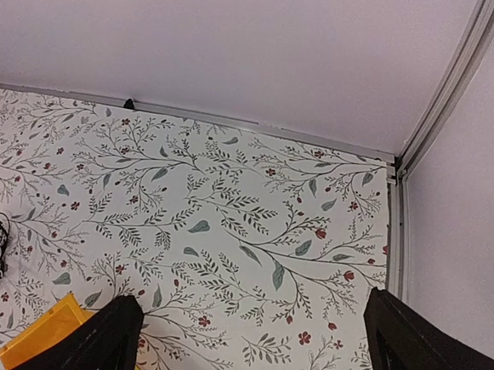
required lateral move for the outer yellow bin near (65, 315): left
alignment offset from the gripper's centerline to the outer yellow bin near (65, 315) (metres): left by 0.21, down by 0.18
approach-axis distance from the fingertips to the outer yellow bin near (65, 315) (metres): 0.10
